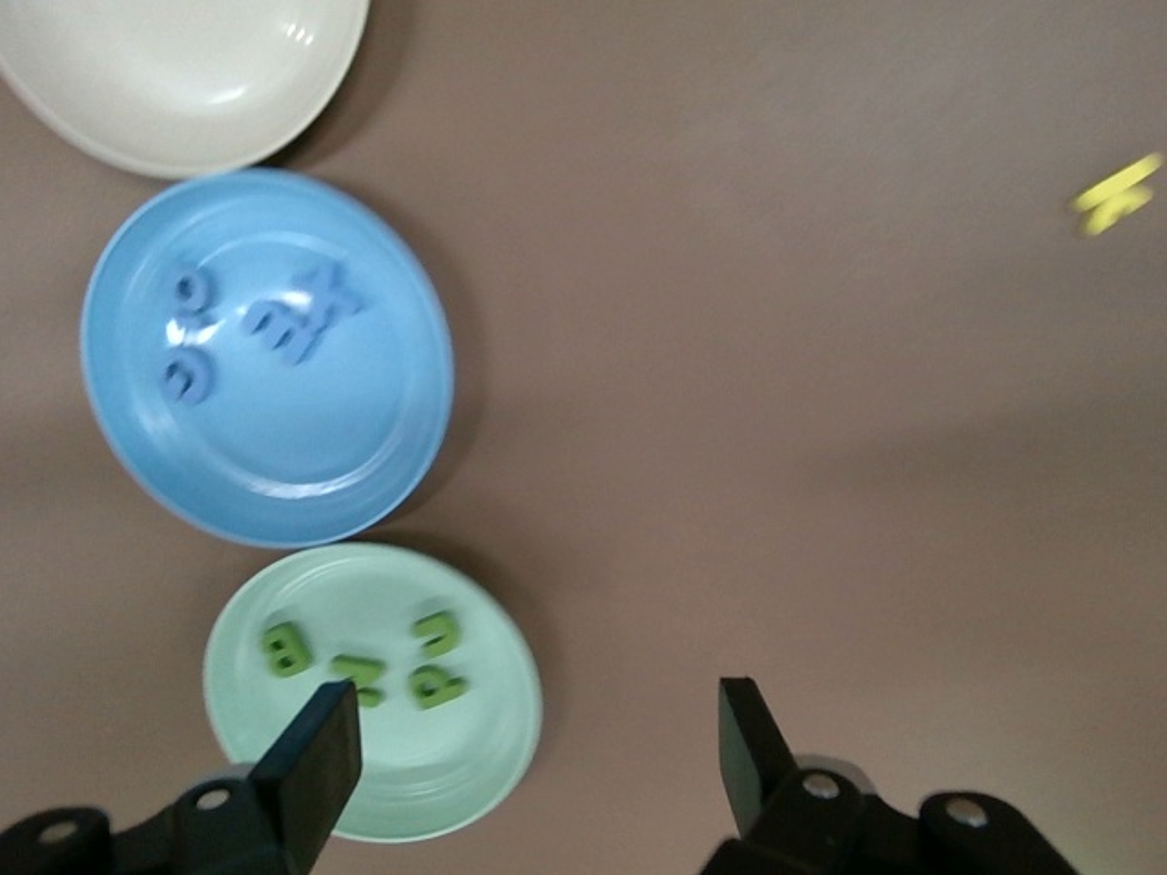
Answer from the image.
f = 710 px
<question>Planning a pinch grasp on the blue plate @ x=268, y=360: how wide is it?
A. 198 mm
B. 121 mm</question>
<answer>A</answer>
<question>From the camera, how far is the blue plate @ x=268, y=360?
A. 389 mm
B. 170 mm
C. 257 mm
D. 588 mm</question>
<answer>A</answer>
